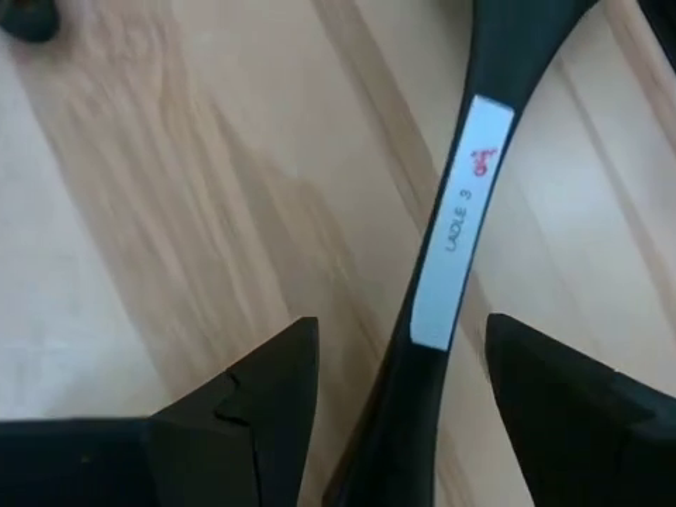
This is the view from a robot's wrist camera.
Input: How far does the arm still need to advance before the fingertips are even with the long black utensil at pixel [523, 27] (centimeters)? Roughly is fine. Answer in a sentence.
Output: The approach depth from the fingertips to the long black utensil at pixel [523, 27] is about 4 cm.
Input: From the wrist camera, does the long black utensil at pixel [523, 27] show up left or right of the gripper? Answer in a sentence.
Output: With the gripper as reference, the long black utensil at pixel [523, 27] sits to the right.
